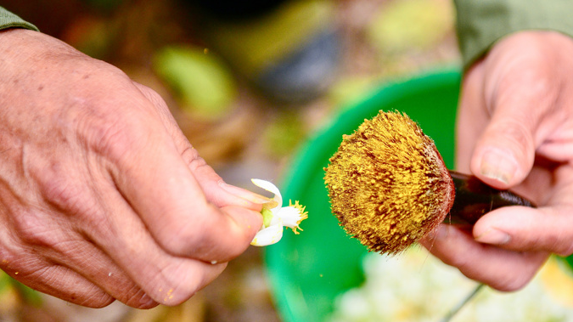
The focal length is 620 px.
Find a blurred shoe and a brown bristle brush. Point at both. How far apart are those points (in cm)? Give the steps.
Blurred shoe: pixel (285, 48), depth ≈ 64.7 cm
Brown bristle brush: pixel (401, 186), depth ≈ 26.5 cm
Difference in the image plane ≈ 18.3 cm
Depth difference = 64.7 - 26.5 = 38.2 cm
Total distance = sqrt(difference in the image plane^2 + depth difference^2) = sqrt(18.3^2 + 38.2^2) = 42.4 cm
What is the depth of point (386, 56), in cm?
65.8
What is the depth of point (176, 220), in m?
0.24
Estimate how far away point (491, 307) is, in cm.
50.0
